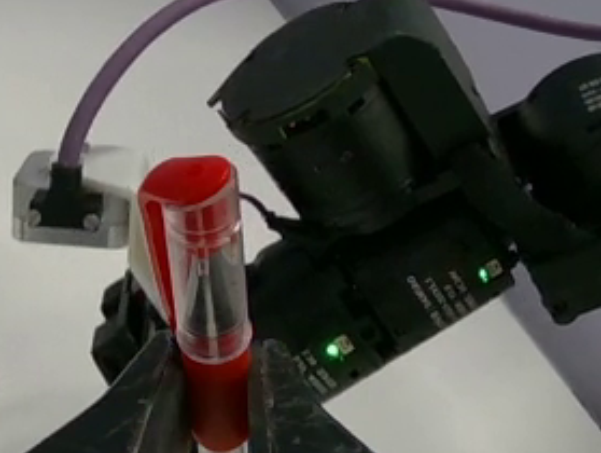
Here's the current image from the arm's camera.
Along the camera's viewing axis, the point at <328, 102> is 241 millimeters out.
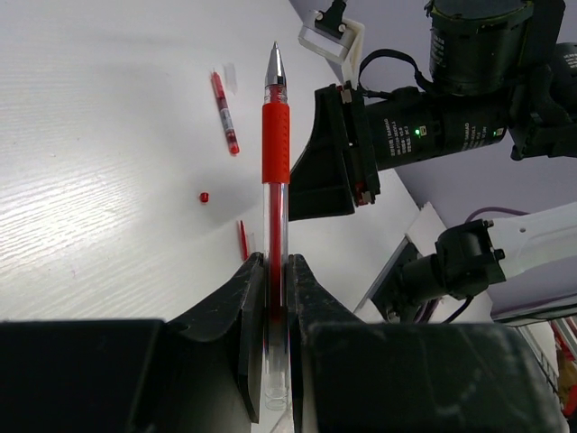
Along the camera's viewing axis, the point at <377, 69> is 733 millimeters out.
